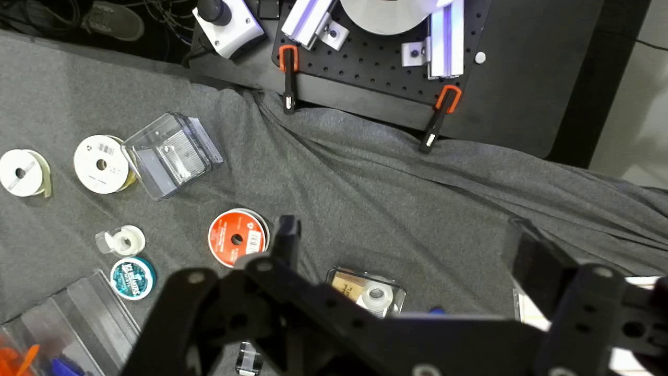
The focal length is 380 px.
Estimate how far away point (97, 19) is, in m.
0.809
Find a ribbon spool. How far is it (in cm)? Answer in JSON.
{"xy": [105, 174], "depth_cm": 65.7}
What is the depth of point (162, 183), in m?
0.595
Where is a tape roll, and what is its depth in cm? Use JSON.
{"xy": [24, 165], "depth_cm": 67.9}
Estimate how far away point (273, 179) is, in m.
0.656
